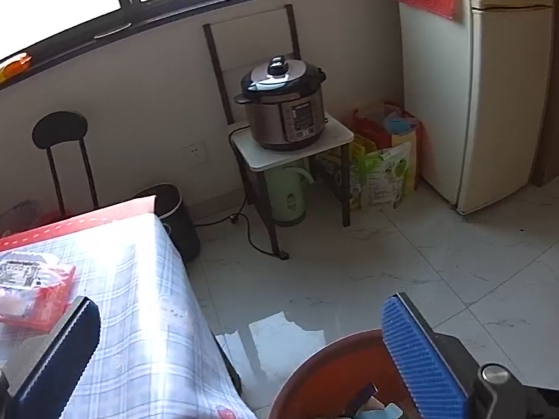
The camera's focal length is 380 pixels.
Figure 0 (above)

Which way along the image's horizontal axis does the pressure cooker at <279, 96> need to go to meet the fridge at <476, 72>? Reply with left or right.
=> Right.
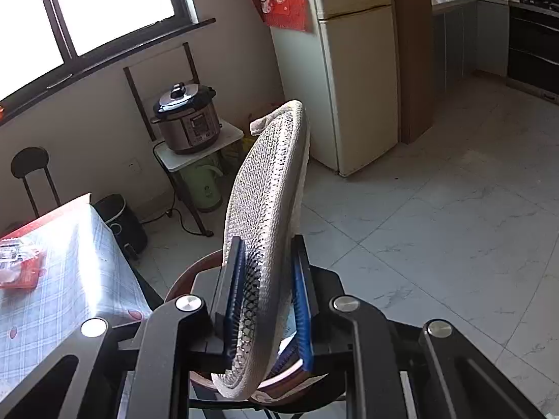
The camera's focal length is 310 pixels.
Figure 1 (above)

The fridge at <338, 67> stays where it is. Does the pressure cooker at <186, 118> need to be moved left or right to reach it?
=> Right.
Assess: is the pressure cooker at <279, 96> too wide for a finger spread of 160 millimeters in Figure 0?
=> Yes.
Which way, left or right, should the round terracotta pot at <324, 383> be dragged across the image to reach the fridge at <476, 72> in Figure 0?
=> Right.
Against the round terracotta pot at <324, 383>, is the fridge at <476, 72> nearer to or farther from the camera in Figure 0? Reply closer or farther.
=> Farther.
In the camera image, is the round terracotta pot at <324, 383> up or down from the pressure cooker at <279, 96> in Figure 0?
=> Down.
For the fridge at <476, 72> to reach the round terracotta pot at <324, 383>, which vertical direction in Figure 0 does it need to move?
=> Down.
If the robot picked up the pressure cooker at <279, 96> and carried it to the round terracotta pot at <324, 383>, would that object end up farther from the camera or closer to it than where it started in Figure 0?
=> Closer.
